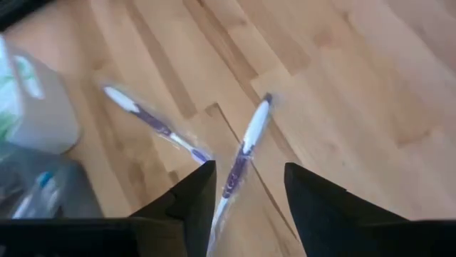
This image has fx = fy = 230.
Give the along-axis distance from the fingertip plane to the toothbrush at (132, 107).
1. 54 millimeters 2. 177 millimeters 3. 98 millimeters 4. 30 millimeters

2.

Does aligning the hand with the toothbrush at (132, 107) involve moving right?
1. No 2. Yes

1.

